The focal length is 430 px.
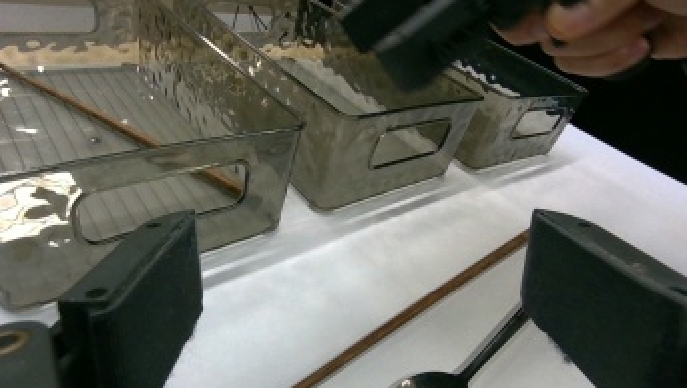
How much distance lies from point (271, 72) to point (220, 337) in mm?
180

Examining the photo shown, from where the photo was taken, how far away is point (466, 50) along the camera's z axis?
171mm

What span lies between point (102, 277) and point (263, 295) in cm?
17.7

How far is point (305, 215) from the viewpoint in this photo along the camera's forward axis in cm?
29.6

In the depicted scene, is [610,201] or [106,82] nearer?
[106,82]

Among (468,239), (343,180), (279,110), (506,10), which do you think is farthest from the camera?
(468,239)

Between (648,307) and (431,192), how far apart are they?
30.0cm

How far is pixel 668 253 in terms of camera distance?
1.263ft

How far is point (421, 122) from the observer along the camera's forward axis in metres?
0.310

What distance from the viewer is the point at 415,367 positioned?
8.70 inches

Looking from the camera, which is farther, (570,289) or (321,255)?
(321,255)

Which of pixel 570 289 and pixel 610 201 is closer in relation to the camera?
pixel 570 289

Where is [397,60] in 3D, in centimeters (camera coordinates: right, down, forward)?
(2.0, -5.1, 16.8)

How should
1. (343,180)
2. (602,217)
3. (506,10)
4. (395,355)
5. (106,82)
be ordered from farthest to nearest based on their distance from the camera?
(602,217) > (106,82) > (343,180) > (395,355) > (506,10)

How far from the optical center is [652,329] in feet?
0.217

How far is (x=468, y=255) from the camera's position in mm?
309

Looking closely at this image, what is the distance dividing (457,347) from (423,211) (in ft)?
0.402

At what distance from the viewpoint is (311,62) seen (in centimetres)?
51.1

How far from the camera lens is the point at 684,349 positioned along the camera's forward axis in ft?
0.207

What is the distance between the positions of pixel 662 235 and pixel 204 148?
0.423 metres

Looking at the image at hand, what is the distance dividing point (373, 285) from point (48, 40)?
0.339 metres

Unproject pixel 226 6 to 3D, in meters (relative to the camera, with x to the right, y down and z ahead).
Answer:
(-0.122, -0.193, 0.445)

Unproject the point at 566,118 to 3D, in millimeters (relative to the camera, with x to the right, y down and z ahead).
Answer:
(229, -77, 452)
